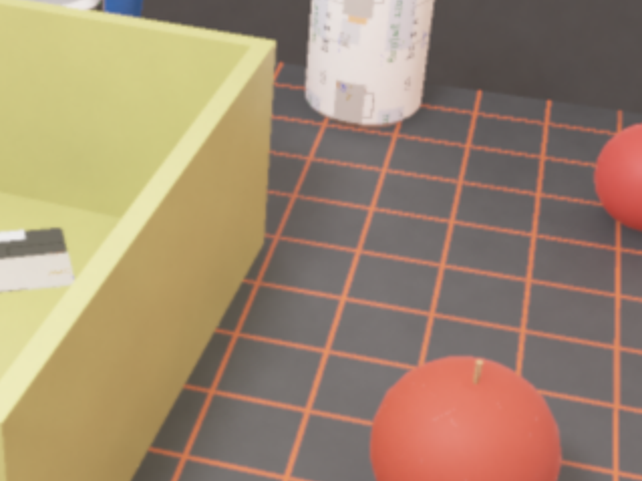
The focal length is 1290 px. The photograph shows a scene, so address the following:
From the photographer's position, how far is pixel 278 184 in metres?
0.758

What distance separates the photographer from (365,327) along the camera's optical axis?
0.649 metres

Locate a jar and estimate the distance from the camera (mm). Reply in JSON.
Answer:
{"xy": [371, 5], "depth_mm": 771}

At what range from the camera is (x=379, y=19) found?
30.54 inches

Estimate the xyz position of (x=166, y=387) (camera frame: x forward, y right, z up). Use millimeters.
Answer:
(572, -69, -65)

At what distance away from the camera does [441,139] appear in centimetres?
81.7

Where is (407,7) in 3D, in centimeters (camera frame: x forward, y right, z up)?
(77.7, 5.1, 13.9)

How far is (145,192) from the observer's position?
0.513m

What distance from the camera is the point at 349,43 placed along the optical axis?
2.582ft

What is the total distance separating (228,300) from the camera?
65.3cm

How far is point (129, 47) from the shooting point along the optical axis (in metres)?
0.651
